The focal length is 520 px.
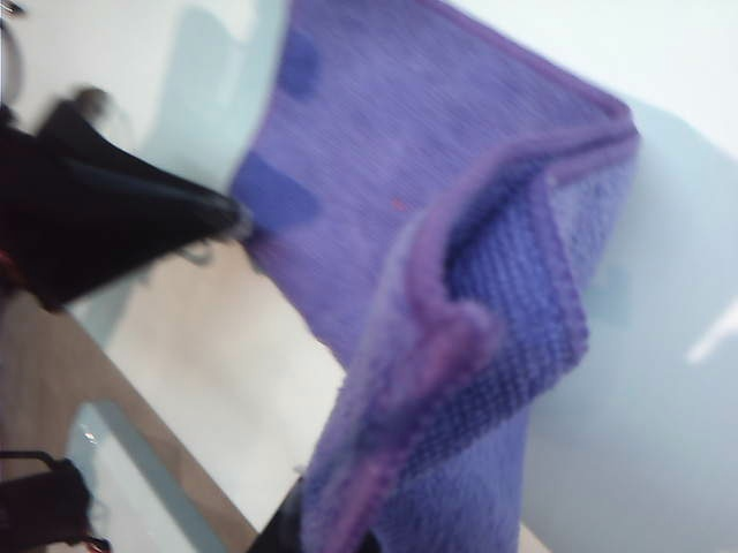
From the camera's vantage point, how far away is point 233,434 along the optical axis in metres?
0.325

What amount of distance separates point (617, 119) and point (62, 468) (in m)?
0.526

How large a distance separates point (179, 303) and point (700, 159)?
31.3cm

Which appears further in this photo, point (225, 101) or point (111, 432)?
point (111, 432)

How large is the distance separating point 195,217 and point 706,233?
182 millimetres

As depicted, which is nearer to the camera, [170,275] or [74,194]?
[74,194]

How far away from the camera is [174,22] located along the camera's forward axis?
0.349 meters

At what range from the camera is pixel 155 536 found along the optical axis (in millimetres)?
394

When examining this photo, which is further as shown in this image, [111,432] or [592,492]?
[111,432]

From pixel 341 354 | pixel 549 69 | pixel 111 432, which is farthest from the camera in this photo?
pixel 111 432

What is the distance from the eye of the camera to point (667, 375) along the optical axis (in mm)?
167

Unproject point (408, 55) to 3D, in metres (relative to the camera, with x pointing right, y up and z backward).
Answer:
(0.014, 0.090, -0.216)

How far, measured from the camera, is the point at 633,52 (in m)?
0.169

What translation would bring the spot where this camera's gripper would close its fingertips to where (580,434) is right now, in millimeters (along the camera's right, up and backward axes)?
(81, -19, -91)

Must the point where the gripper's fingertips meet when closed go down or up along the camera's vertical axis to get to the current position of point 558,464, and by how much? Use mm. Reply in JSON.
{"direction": "down", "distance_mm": 32}

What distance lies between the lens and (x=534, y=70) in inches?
7.36

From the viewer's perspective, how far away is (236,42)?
0.306m

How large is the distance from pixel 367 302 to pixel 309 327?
41mm

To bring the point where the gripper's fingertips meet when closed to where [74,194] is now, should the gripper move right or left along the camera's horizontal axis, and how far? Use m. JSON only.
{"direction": "left", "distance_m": 0.106}

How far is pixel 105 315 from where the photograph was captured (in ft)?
1.435

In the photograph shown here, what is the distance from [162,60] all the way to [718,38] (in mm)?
333

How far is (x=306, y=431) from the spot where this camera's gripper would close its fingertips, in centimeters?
19.4

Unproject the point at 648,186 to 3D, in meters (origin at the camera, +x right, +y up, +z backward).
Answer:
(0.087, 0.028, -0.168)

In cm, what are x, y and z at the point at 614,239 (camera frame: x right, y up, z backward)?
(7.9, 1.2, -17.6)

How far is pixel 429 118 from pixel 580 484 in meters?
0.149

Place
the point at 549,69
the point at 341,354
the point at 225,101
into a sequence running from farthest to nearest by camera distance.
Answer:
1. the point at 225,101
2. the point at 341,354
3. the point at 549,69

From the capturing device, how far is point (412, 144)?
0.717 ft
